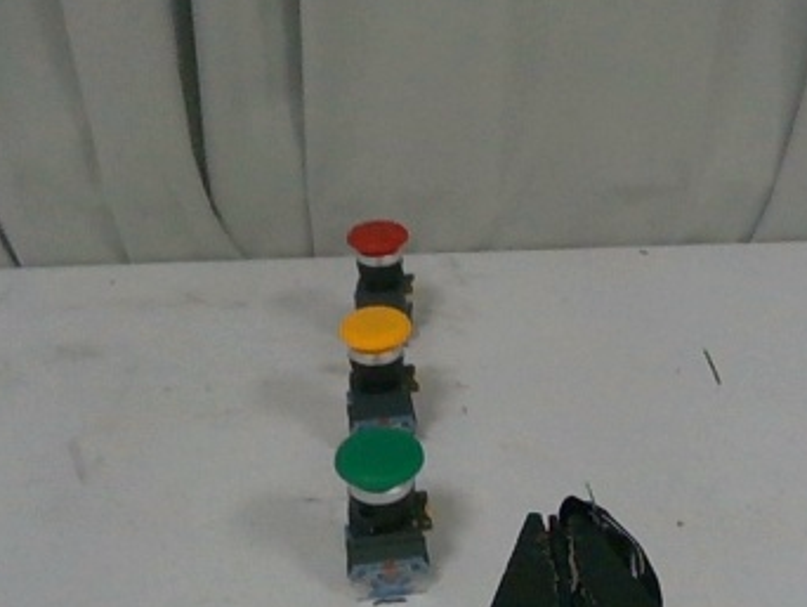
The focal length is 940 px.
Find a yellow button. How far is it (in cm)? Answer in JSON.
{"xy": [376, 348], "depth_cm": 48.4}
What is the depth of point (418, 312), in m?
0.653
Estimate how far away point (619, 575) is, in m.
0.086
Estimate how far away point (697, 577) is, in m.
0.442
